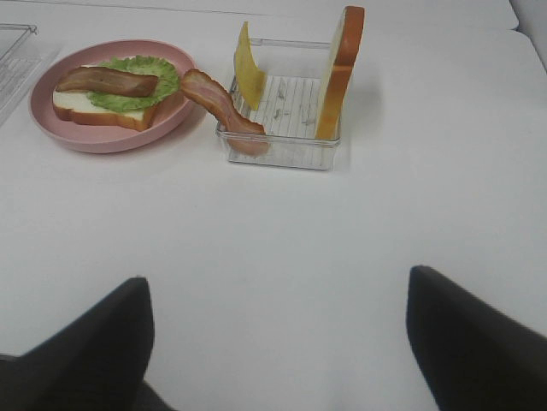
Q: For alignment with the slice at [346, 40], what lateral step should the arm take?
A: Approximately 8.0 cm to the right.
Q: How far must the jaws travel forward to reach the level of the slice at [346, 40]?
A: The slice at [346, 40]: 34.8 cm.
